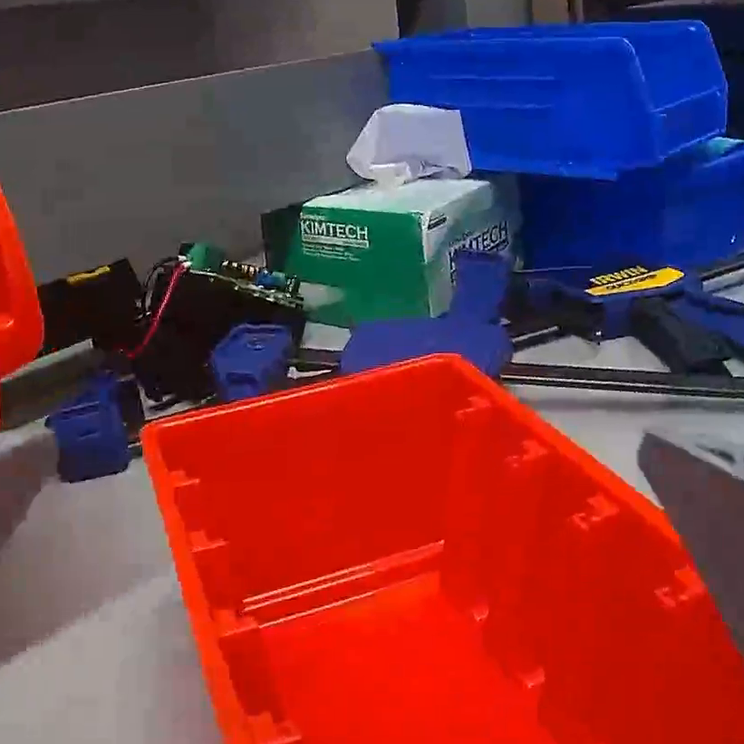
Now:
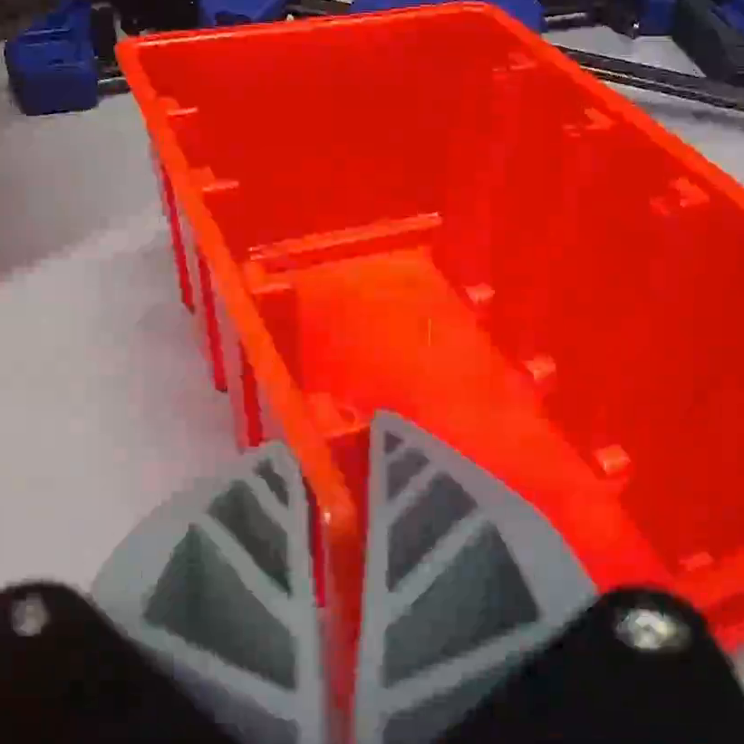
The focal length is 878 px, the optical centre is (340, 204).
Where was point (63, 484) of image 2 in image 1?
out of view
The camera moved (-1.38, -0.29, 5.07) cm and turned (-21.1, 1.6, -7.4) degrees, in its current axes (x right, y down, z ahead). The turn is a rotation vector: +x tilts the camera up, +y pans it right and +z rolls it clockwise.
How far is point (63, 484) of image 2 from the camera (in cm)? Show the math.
Match in image 1: out of view, so can't triangulate
Depth by eye: about 19.4 cm
